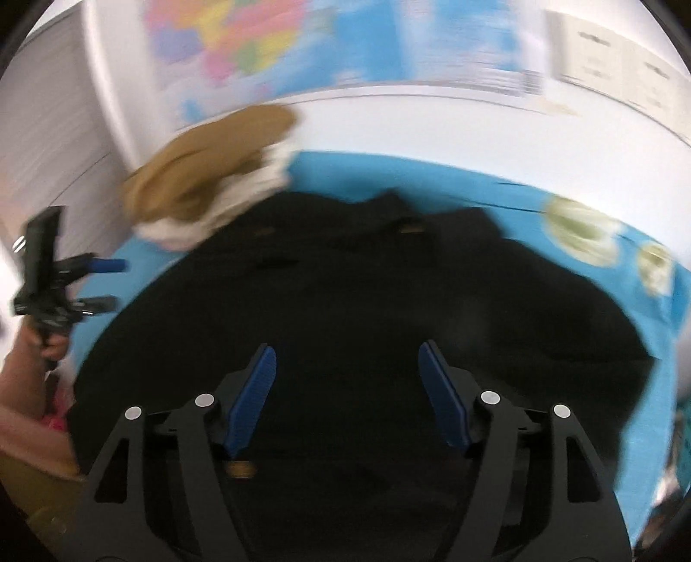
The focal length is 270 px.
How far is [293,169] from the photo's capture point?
1.439 feet

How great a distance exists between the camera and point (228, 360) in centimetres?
17.5

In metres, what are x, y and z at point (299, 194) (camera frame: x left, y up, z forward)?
(0.063, 0.112, 0.338)

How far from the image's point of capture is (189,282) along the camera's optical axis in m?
0.244

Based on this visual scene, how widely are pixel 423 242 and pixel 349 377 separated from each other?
4.87 inches

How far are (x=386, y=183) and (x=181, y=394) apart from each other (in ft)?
1.112

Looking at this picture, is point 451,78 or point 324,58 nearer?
point 451,78

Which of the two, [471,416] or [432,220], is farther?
[432,220]

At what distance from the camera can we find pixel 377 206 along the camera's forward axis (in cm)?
26.5

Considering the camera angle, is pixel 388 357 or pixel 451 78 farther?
pixel 451 78

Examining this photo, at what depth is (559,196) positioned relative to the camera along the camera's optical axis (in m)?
0.223

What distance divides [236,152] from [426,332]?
313 mm

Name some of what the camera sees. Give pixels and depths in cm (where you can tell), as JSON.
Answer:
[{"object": "coloured map", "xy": [237, 39]}, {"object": "black garment", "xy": [367, 281], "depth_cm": 20.6}]

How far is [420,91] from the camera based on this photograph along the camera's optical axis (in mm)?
246

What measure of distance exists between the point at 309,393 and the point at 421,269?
0.393 ft

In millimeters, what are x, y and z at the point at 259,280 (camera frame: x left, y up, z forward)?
(78, -2, 230)

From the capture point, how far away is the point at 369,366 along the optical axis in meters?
0.155

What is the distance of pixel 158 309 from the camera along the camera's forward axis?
0.223 metres
